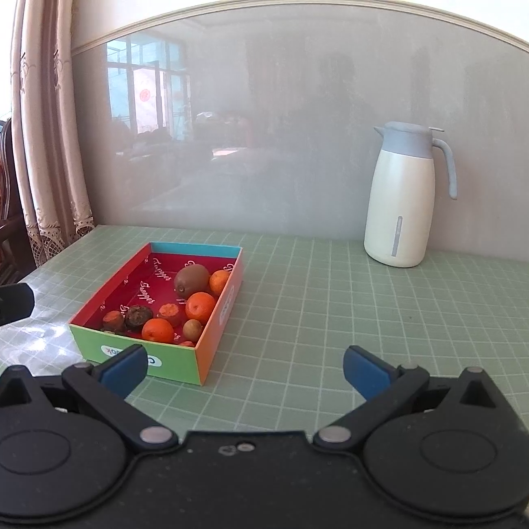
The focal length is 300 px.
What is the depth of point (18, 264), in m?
0.73
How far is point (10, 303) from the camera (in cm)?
11.2
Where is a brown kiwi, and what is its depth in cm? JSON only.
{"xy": [191, 280], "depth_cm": 41.8}
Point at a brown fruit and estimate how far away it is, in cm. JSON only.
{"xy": [191, 326], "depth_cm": 35.1}
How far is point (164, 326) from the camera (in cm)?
34.0
